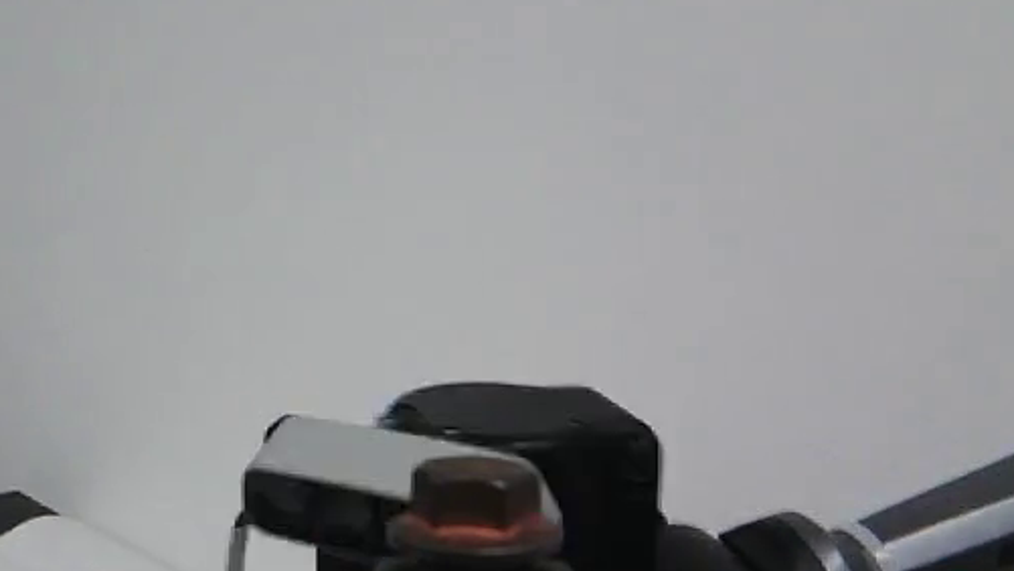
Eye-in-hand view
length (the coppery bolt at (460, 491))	1.4 centimeters.
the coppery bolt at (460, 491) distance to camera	10.8 centimeters.
